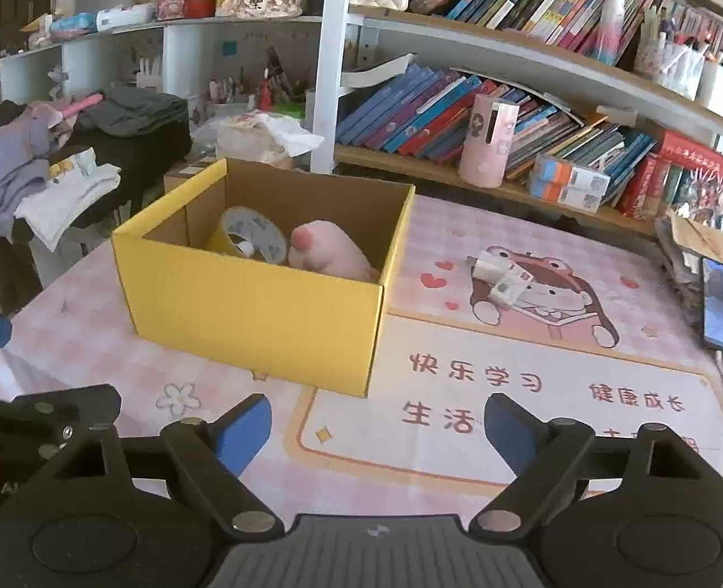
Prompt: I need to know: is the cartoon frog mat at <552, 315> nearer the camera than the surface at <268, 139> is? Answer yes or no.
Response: yes

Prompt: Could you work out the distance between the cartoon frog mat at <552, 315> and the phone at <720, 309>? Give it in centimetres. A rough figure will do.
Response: about 31 centimetres

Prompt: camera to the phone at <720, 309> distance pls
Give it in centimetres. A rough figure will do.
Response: about 47 centimetres

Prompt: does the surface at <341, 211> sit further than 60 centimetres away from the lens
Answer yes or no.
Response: no

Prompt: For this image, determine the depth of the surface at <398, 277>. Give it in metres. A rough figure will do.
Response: about 0.52 metres

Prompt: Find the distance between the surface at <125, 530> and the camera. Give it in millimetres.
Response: about 47 millimetres

